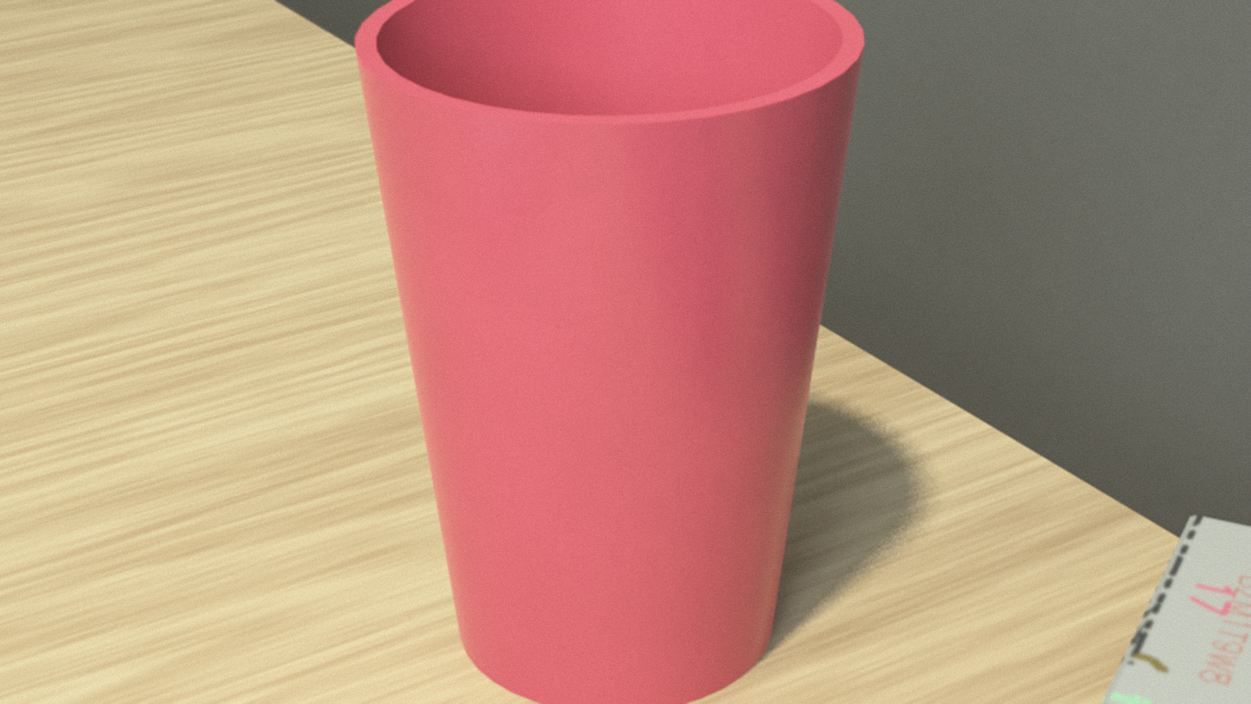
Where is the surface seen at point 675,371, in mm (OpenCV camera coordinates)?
(7, 3, 318)

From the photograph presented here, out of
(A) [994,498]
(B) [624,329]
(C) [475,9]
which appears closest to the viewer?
(B) [624,329]

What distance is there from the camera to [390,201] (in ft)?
1.066

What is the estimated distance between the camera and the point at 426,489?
413mm

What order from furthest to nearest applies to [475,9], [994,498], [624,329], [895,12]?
[895,12] > [994,498] > [475,9] > [624,329]

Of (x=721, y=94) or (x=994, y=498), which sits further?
(x=994, y=498)

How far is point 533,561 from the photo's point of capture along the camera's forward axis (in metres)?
0.338

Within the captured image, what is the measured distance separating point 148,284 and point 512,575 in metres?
0.183

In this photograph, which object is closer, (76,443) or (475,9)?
(475,9)

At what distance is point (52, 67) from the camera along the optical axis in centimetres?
62.3

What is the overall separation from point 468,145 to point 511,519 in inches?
2.44

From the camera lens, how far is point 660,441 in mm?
324

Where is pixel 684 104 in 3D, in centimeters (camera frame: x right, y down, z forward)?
(1.0, -4.0, 36.4)

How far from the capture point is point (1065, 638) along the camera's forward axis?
14.50 inches

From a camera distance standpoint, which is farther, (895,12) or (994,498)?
(895,12)

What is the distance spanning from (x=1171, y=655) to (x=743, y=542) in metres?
0.114

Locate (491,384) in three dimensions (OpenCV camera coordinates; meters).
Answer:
(-0.019, 0.005, 0.323)

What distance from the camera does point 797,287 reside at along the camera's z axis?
0.324 metres

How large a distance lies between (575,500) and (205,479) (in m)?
0.113

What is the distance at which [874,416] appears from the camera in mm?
437

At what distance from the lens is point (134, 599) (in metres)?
0.381

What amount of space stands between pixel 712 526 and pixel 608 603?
0.020 metres

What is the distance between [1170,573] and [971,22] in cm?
46.8
